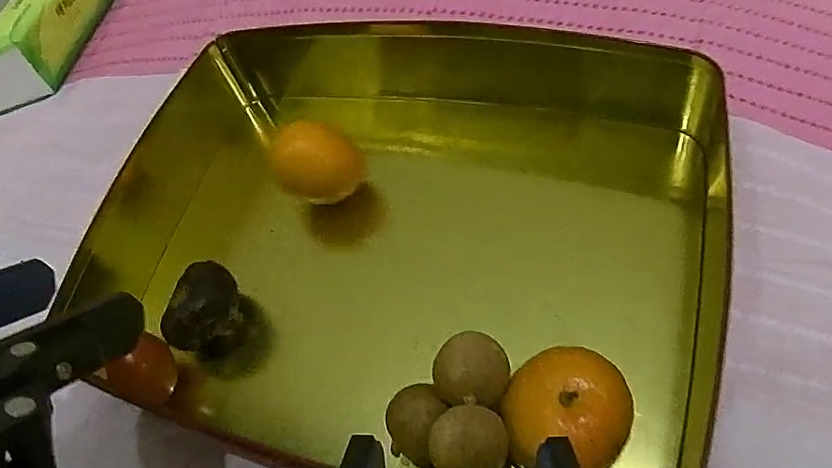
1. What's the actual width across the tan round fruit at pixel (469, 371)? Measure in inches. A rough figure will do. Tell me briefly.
Around 1 in, I'd say.
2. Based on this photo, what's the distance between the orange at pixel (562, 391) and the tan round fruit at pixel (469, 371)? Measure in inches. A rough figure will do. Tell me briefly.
About 1 in apart.
